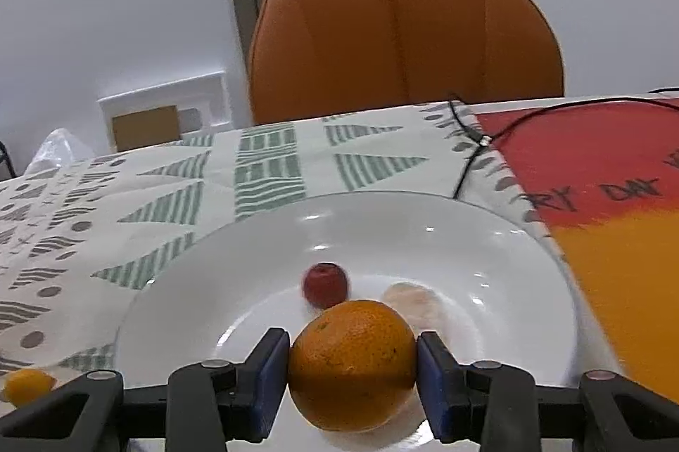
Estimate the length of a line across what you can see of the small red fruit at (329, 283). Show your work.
Real span ≈ 2.5 cm
Edge pixels: (302, 291), (348, 279)
Span in pixels = √((348 − 302)² + (291 − 279)²) = 48 px
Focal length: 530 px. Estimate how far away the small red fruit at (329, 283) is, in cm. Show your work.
Distance = focal length × real span / span in pixels = 530 × 2.5 / 48 = 27.6 cm
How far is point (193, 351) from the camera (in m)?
0.243
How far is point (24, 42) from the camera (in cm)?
151.6
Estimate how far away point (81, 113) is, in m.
1.665
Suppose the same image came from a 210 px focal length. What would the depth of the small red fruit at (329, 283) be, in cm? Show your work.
Distance = focal length × real span / span in pixels = 210 × 2.5 / 48 = 10.9 cm
